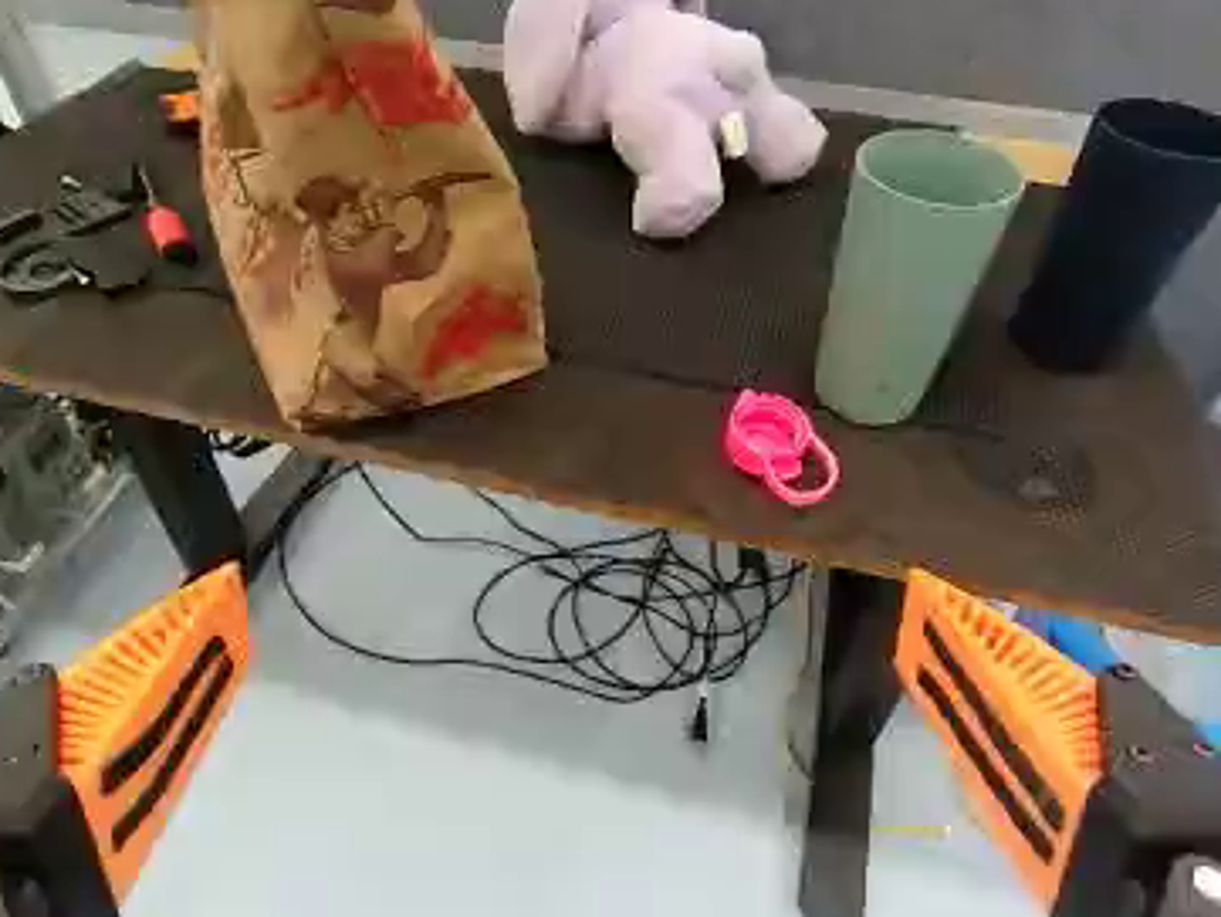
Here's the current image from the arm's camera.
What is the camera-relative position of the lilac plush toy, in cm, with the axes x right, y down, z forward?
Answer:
[3.8, -33.7, 72.4]
